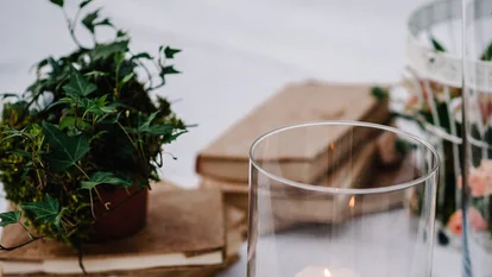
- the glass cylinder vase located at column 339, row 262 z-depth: 110.2 centimeters
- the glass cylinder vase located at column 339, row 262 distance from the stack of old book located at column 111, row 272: 20.6 centimeters
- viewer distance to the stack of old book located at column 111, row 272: 116.7 centimeters
